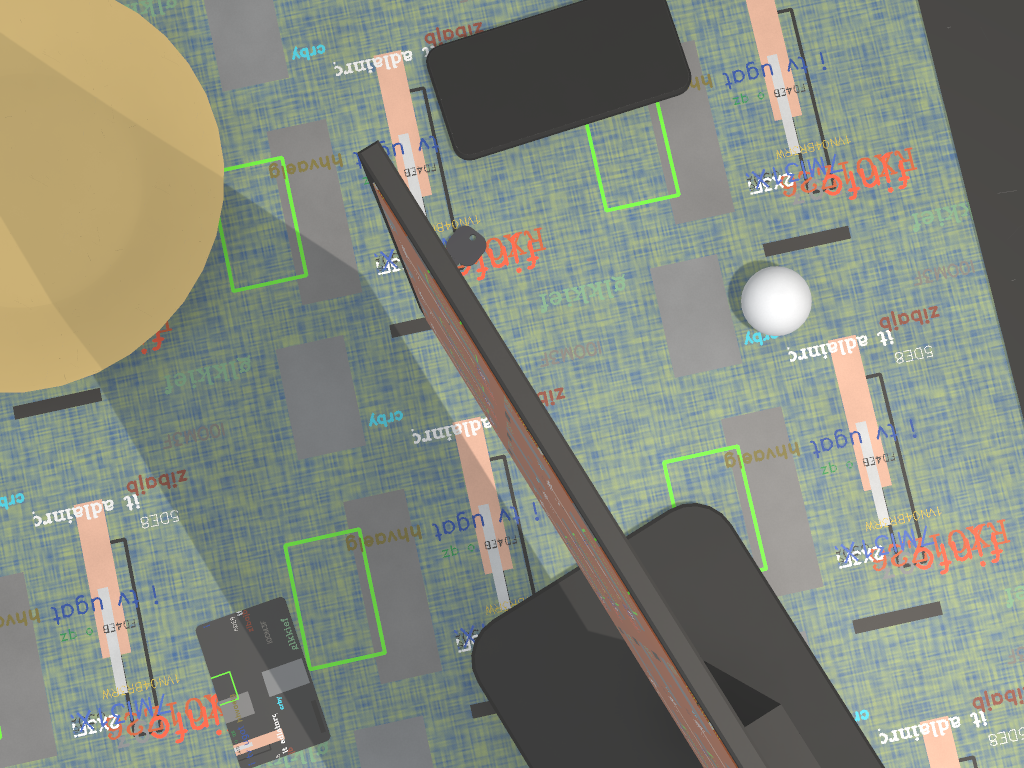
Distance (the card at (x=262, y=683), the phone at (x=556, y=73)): 15.4 in
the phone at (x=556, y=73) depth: 37.8 in
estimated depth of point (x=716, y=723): 19.9 in
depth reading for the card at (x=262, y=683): 36.7 in
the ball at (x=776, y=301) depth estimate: 36.0 in
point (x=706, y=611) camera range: 36.5 in
